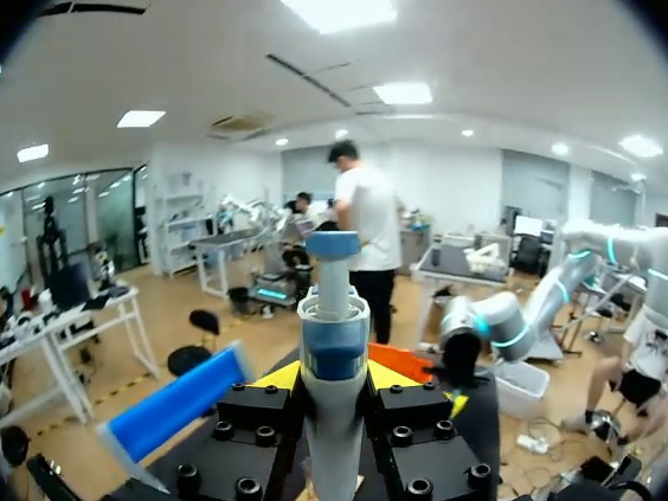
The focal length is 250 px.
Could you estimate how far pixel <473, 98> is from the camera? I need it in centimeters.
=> roughly 239.0 centimeters
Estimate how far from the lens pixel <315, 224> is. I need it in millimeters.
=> roughly 3024 millimeters
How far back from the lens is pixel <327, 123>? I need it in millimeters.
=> roughly 3813 millimeters
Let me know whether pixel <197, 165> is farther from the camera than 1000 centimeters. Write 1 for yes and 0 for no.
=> 0
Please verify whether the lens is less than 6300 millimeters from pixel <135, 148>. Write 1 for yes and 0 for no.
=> 1
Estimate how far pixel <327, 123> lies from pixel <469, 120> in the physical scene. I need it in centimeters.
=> roughly 225.3 centimeters
